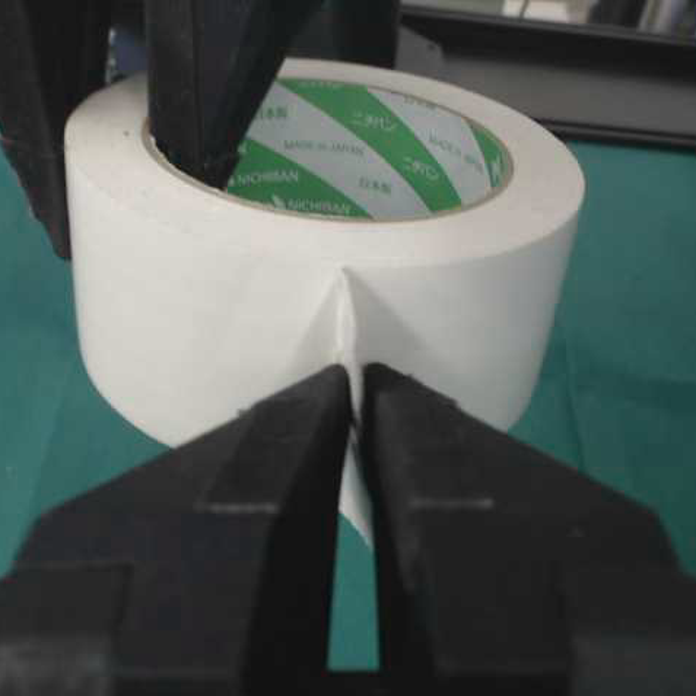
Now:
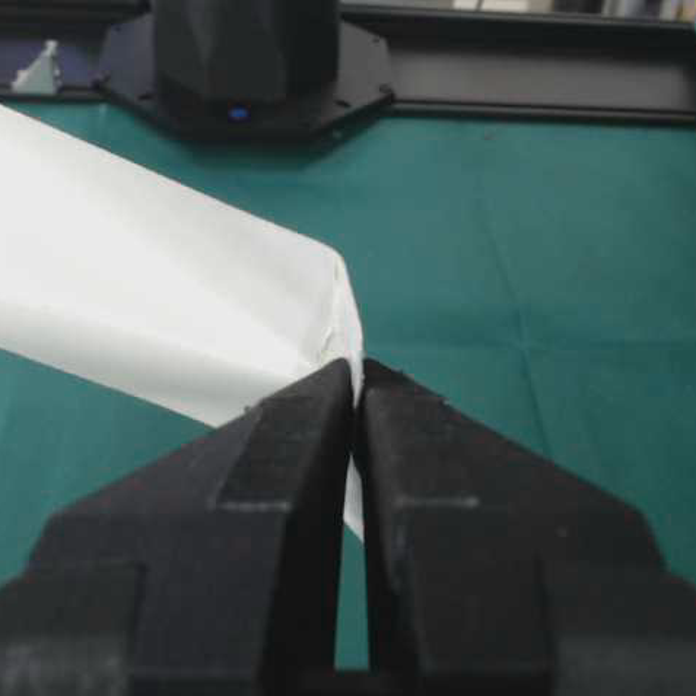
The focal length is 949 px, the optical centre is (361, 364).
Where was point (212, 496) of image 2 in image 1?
on the gripper
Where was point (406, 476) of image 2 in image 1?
on the gripper
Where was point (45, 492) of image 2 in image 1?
hidden
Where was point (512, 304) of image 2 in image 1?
[559, 336]
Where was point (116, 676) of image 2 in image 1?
on the gripper
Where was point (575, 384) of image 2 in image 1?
[620, 422]
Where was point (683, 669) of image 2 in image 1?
on the gripper
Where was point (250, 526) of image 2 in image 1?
on the gripper
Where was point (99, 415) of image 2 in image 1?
hidden
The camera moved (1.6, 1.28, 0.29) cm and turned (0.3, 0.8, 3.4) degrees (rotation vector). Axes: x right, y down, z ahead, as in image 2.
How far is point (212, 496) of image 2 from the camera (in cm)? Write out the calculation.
In image 1: it moves with the camera, so can't triangulate
Estimated depth ≈ 9.2 cm
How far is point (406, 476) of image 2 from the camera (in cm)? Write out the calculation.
In image 1: it moves with the camera, so can't triangulate
Estimated depth ≈ 9.9 cm
